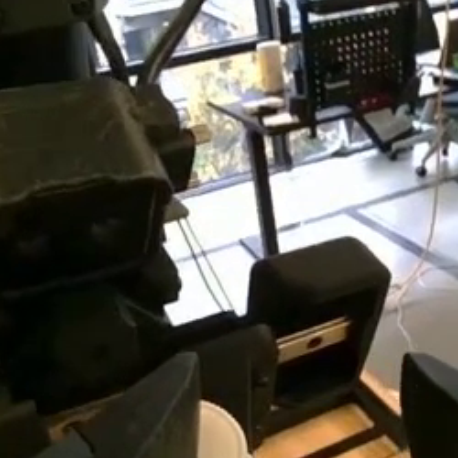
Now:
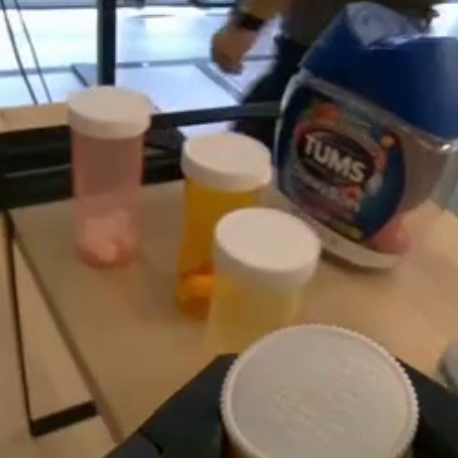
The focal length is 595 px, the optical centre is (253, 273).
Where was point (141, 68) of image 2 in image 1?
[299, 228]
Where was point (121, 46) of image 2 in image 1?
[278, 211]
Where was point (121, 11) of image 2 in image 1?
[274, 178]
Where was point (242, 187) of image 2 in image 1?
out of view
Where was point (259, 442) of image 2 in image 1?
moved
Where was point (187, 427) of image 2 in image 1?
on the gripper
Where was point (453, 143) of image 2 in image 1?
out of view
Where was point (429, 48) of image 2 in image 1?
out of view
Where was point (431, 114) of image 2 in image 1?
out of view
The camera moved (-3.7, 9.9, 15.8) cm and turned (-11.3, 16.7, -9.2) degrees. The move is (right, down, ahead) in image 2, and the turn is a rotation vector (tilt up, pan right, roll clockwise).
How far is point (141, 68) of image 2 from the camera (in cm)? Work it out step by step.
In image 1: (299, 228)
Lens distortion: small
With the camera's turn undone = (299, 228) rotated by (11.3, -16.7, 9.2) degrees = (139, 98)
Disparity in y = 98 - 68 = 30 px
Pixels from centre = 98 - 273 = -175 px
Depth = (focal length * move down - pixels from centre * move ahead) / disparity = (595 * 9.9 - (-175) * 15.8) / 30 = (5890.5 - (-2765)) / 30 = 8655.5 / 30 = 288.5 cm
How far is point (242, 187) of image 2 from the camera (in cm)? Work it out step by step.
In image 1: out of view, so can't triangulate
Depth by eye: about 17.5 cm
